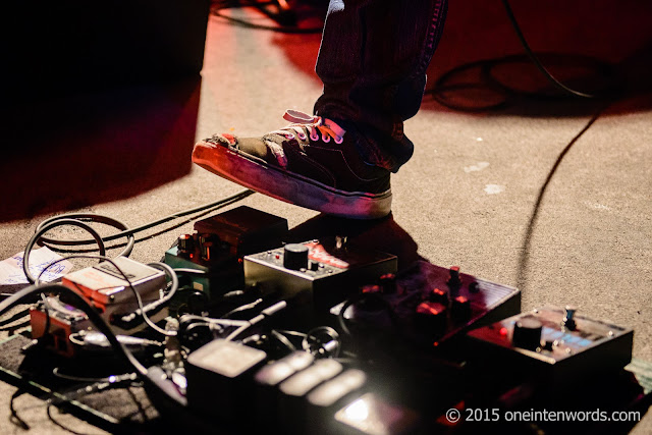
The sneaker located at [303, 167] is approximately 13 centimetres in width.
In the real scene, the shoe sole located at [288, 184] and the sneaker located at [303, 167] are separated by 3 centimetres, point to point.
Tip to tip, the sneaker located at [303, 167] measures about 28 centimetres.
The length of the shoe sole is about 29 centimetres.
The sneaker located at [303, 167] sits 158 centimetres from the camera.
